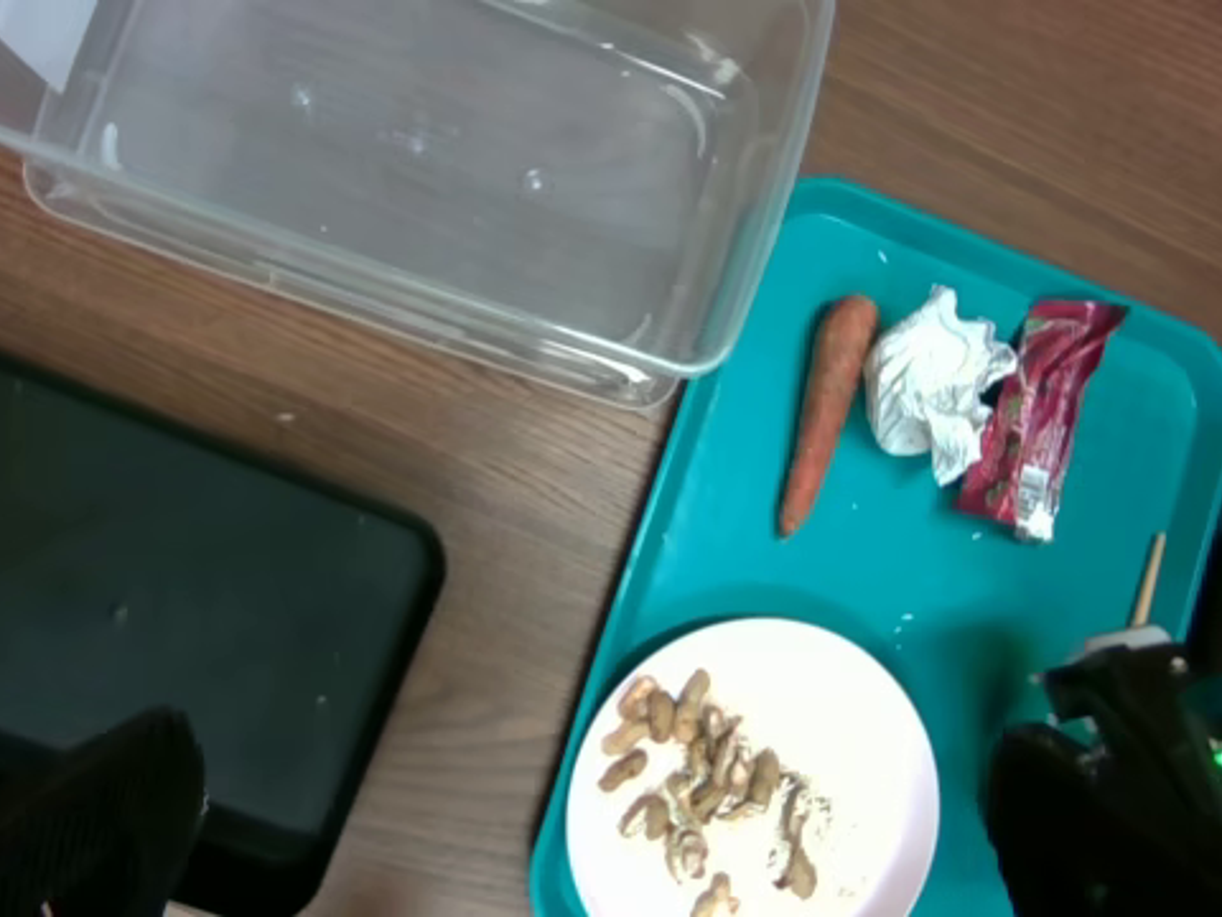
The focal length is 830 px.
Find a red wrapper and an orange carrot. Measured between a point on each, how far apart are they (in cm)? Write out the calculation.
Red wrapper: pixel (1017, 475), depth: about 42.2 cm
Orange carrot: pixel (846, 329), depth: about 40.9 cm
Difference across the image: about 11.7 cm
Depth difference = 42.2 - 40.9 = 1.3 cm
Distance = sqrt(difference across the image^2 + depth difference^2) = sqrt(11.7^2 + 1.3^2) = 11.8 cm
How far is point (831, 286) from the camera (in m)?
0.437
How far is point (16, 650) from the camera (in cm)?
37.0
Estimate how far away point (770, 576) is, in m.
0.424
